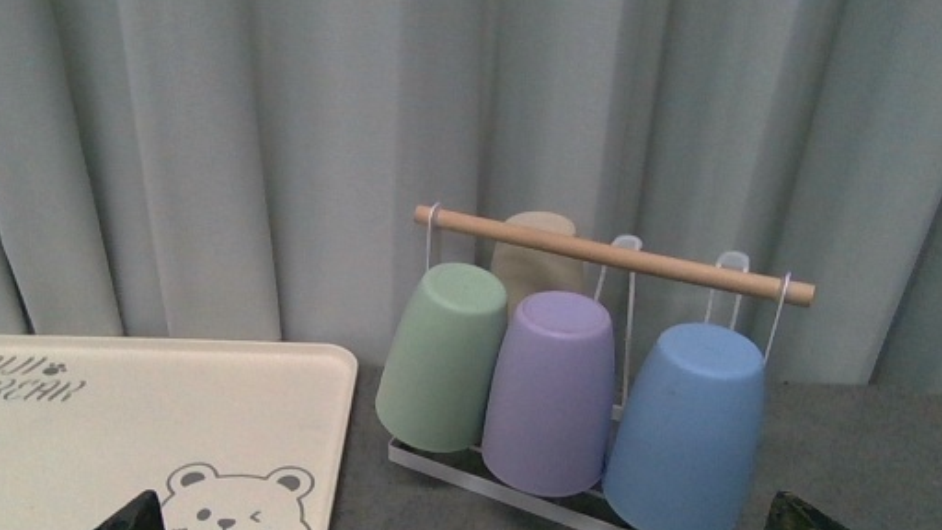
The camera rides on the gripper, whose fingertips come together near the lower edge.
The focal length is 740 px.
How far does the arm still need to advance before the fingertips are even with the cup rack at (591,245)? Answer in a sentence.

The forward distance from the fingertips along the approach axis to the cup rack at (591,245) is 36 cm.

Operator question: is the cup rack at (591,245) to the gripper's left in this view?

nope

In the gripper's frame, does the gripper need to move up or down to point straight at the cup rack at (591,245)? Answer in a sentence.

In the gripper's own frame, the vertical direction toward the cup rack at (591,245) is down.

